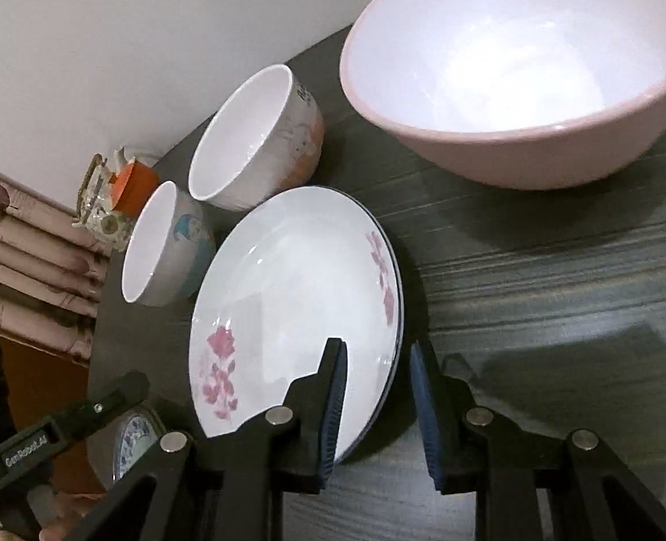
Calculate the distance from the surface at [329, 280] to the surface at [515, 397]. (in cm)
Taking depth into account, the surface at [329, 280] and the surface at [515, 397] are 11.8 cm apart.
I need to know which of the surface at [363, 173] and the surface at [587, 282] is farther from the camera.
For the surface at [363, 173] versus the surface at [587, 282], the deeper object is the surface at [363, 173].
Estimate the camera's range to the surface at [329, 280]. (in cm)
Relative to the camera, the surface at [329, 280] sits at a depth of 20.2 cm.
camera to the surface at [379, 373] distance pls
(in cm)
The surface at [379, 373] sits 15.9 cm from the camera.
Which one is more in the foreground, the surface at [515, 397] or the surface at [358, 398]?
Of the surface at [515, 397] and the surface at [358, 398], the camera is closer to the surface at [515, 397].
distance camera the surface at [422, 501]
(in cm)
Looking through the camera, the surface at [422, 501] is about 13.4 cm away.
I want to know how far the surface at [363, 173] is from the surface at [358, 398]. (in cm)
A string stretched from the surface at [363, 173] to the surface at [358, 398] would measure 13.9 cm.
